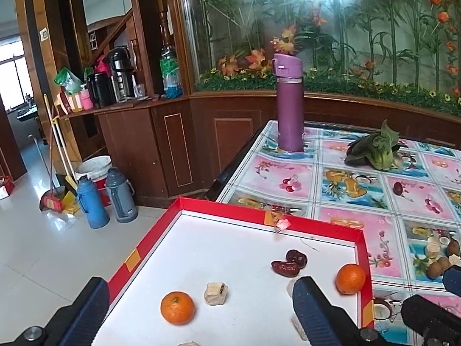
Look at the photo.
How far back from the lens is the leafy green vegetable at 375,148? I need it in mm. Number only. -> 433
Hey, how wide's the orange fruit at 177,307? I need it in mm. Number only. -> 33
Which is the closer of the two, the purple bottle at 288,71 or the orange fruit at 177,307? -> orange fruit
Along the viewing direction, how far away is the wrinkled red date at 288,269? I need it in mm. Number only. -> 268
The wrinkled red date at 288,269 is how far from the orange fruit at 177,307? I need it in mm. Number only. -> 126
